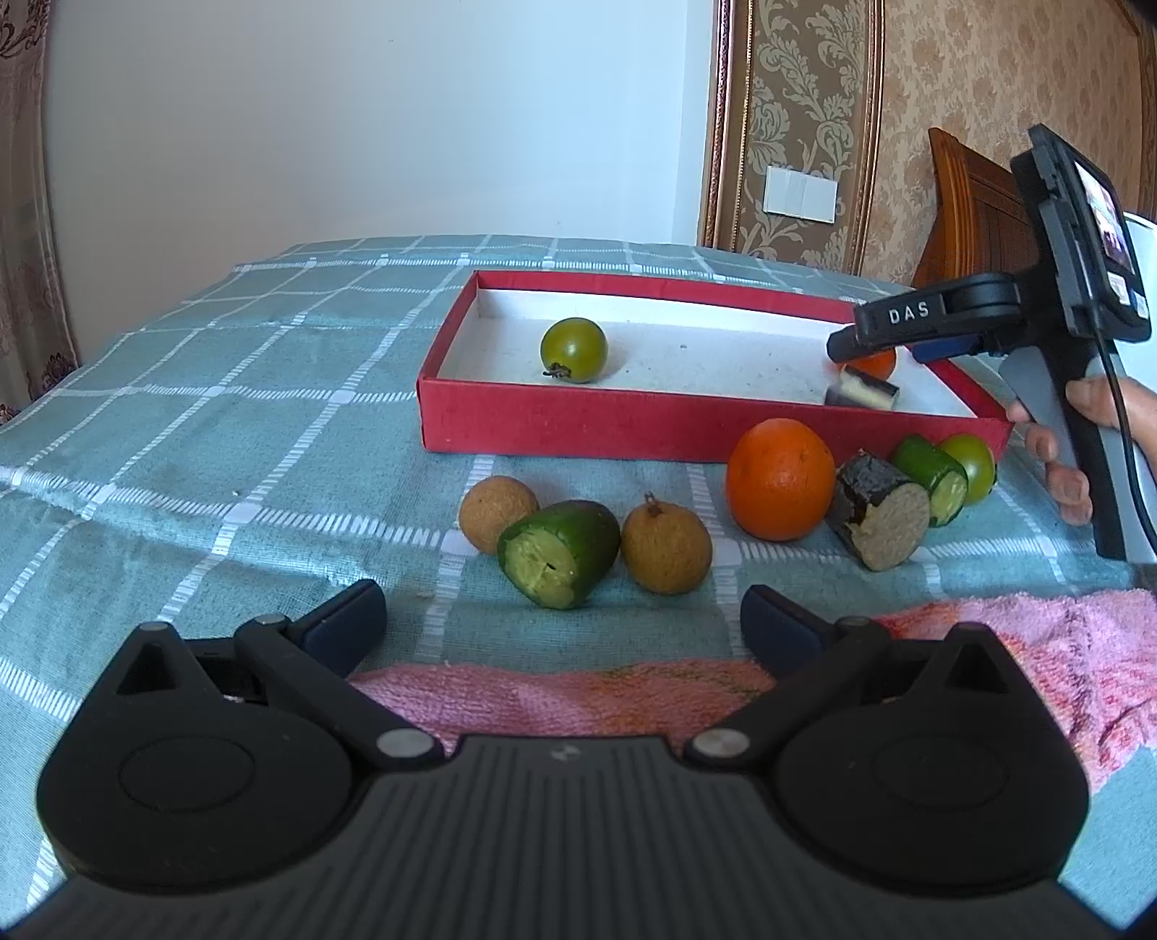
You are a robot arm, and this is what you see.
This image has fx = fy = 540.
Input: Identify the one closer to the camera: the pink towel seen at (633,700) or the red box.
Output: Closer: the pink towel
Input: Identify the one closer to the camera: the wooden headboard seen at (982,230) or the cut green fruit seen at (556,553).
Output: Closer: the cut green fruit
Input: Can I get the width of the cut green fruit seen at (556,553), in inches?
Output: Looks like 1.1 inches.
